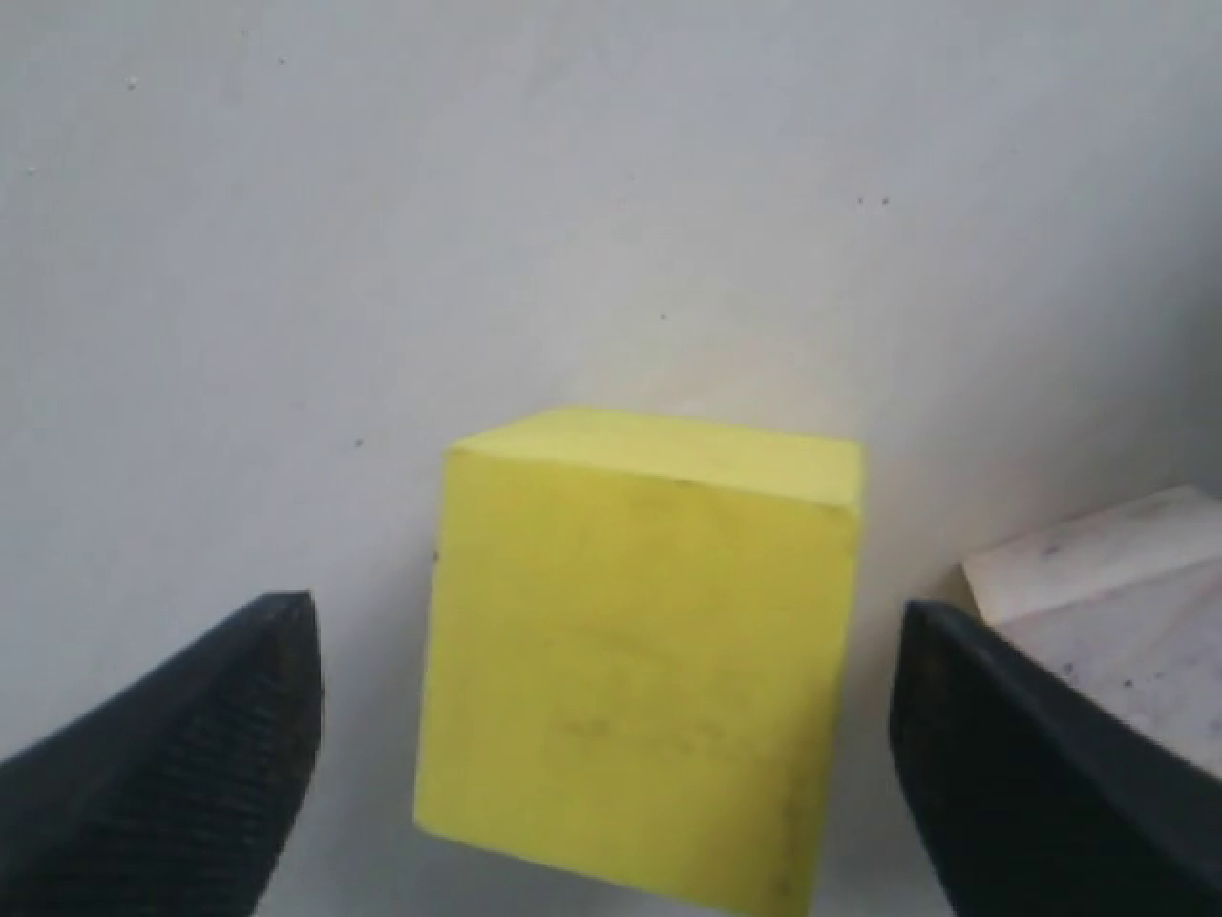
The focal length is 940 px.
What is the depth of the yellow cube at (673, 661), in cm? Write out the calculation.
Physical size ≈ 5.6 cm
Endpoints: (432, 630), (839, 683)
Size in the image = √((839 - 432)² + (683 - 630)²) = 410 px
Distance = focal length × physical size / size in the image = 940 × 5.6 / 410 = 12.8 cm
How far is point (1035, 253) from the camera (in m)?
0.167
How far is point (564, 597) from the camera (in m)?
0.128
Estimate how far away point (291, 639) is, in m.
0.107
